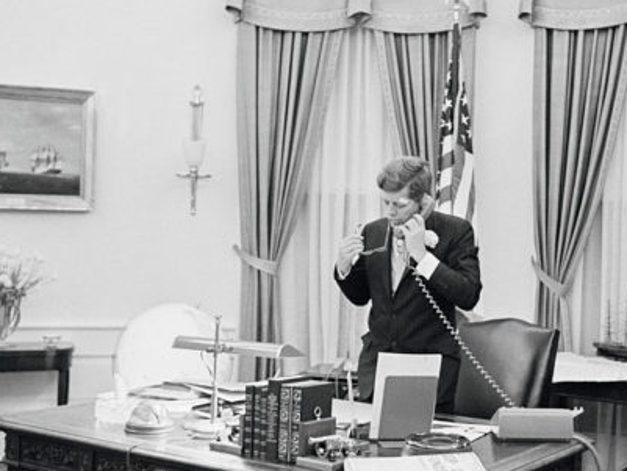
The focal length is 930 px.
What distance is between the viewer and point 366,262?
361 cm

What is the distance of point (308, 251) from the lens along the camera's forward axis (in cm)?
611

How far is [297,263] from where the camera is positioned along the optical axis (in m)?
6.12

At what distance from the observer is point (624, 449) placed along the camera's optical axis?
5.11 metres

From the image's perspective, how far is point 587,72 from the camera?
17.4 feet

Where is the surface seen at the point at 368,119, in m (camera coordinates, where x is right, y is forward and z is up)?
(0.35, 5.99, 0.75)

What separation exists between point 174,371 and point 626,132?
2935mm

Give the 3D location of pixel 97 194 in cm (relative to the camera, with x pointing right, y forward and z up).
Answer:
(-138, 609, 26)

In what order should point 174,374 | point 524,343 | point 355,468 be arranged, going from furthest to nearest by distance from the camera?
point 174,374
point 524,343
point 355,468

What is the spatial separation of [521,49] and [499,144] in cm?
60

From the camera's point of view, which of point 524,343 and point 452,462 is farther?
point 524,343

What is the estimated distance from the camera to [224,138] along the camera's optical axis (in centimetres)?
618

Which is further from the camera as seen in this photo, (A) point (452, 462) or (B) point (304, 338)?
(B) point (304, 338)

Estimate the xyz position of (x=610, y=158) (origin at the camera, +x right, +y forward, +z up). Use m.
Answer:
(1.72, 5.26, 0.44)

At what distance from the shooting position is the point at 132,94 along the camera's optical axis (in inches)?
241

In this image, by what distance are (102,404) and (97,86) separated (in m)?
3.36

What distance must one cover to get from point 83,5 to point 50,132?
0.85 meters

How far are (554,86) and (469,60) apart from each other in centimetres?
57

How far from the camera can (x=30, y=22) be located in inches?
235

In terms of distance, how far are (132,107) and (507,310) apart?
2742mm

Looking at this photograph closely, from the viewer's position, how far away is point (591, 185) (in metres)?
5.26

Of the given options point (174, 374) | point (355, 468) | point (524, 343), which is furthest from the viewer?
point (174, 374)

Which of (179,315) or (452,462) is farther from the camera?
(179,315)
